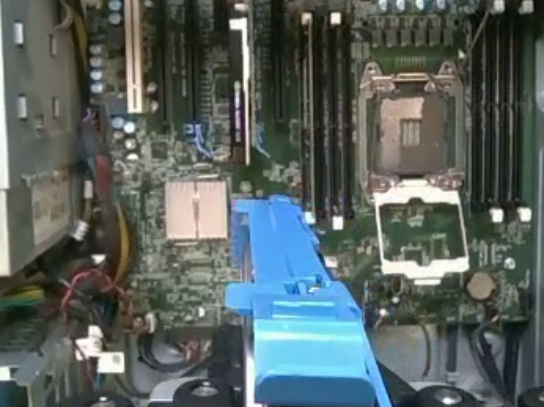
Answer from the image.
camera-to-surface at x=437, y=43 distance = 44.9 cm
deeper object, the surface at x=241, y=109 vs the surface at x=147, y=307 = The surface at x=147, y=307
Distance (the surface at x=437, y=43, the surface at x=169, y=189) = 22.0 cm
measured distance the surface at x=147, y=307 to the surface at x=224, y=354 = 34.0 cm
